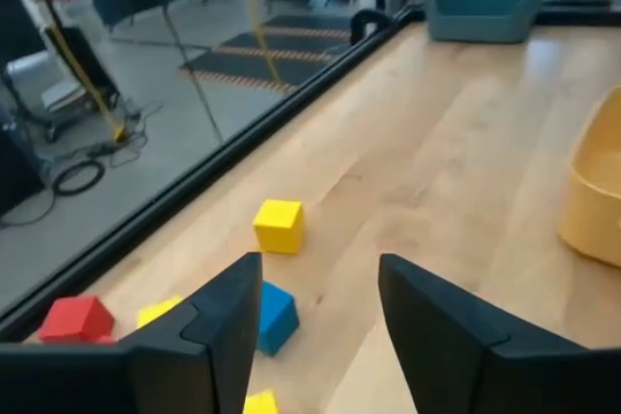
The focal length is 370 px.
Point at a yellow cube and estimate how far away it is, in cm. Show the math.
Location: (280, 217)
Edges: (278, 200), (278, 252)
Apparent size = 252 - 200 = 52 px
True size ~ 4.0 cm
Depth = focal length * true size / apparent size = 370 * 4.0 / 52 = 28.5 cm
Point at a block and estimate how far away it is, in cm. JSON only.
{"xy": [78, 322], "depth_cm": 23.3}
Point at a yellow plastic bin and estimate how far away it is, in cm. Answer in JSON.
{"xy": [607, 214], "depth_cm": 21.1}
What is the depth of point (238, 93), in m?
2.675
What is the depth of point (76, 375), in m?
0.035
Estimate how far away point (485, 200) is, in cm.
29.8
